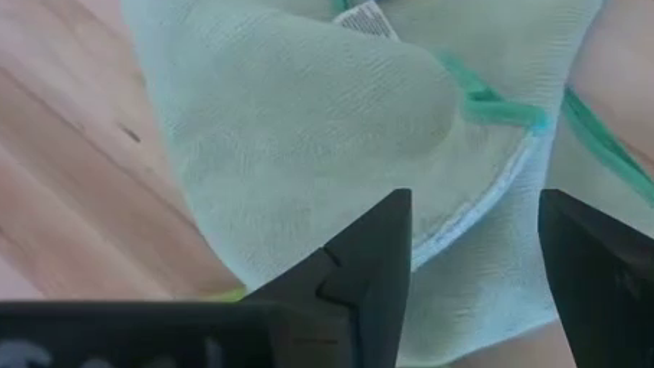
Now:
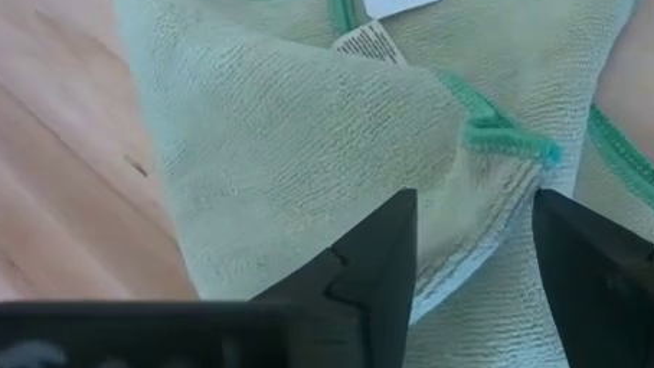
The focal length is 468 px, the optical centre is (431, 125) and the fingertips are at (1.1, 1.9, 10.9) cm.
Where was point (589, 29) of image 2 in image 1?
[567, 17]
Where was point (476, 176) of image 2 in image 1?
[472, 142]
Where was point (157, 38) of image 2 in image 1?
[167, 8]
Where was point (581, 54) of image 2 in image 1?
[559, 38]
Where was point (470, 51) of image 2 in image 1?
[460, 32]
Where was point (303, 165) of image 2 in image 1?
[309, 130]
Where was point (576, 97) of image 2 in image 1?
[555, 75]
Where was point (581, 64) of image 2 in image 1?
[559, 47]
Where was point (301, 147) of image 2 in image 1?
[308, 114]
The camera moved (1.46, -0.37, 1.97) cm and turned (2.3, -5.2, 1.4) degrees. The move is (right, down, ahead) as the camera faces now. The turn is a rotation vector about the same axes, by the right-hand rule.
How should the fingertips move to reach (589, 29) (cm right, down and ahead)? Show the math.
In image 1: (567, 17)
Lens distortion: small
Without the rotation = (567, 17) rotated by (-2.3, 5.2, -1.4) degrees = (610, 30)
Parallax in x = 610 − 589 = 21 px
Pixels from centre = 610 − 431 = 179 px
Depth = (focal length × move right − pixels from centre × move ahead) ÷ parallax = (468 × 1.46 − 179 × 1.97) ÷ 21 = (683.28 − 352.63) ÷ 21 = 330.65 ÷ 21 = 15.7 cm
Right of the camera = (x − centre x) × depth ÷ focal length = (589 − 431) × 15.7 ÷ 468 = 5.3 cm
Down from the camera = (y − centre y) × depth ÷ focal length = (29 − 125) × 15.7 ÷ 468 = -3.2 cm
From the fingertips = (right, down, depth) − fingertips = (5.3, -3.2, 15.7) − (1.1, 1.9, 10.9) = (4.2, -5.1, 4.8) cm
Between the fingers? no
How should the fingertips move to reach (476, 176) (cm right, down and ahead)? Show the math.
In image 1: (472, 142)
Lens distortion: small
Without the rotation = (472, 142) rotated by (-2.3, 5.2, -1.4) degrees = (516, 160)
Parallax in x = 516 − 476 = 40 px
Pixels from centre = 516 − 431 = 85 px
Depth = (focal length × move right − pixels from centre × move ahead) ÷ parallax = (468 × 1.46 − 85 × 1.97) ÷ 40 = (683.28 − 167.45) ÷ 40 = 515.83 ÷ 40 = 12.9 cm
Right of the camera = (x − centre x) × depth ÷ focal length = (476 − 431) × 12.9 ÷ 468 = 1.2 cm
Down from the camera = (y − centre y) × depth ÷ focal length = (176 − 125) × 12.9 ÷ 468 = 1.4 cm
From the fingertips = (right, down, depth) − fingertips = (1.2, 1.4, 12.9) − (1.1, 1.9, 10.9) = (0.1, -0.5, 2.0) cm
Between the fingers? no
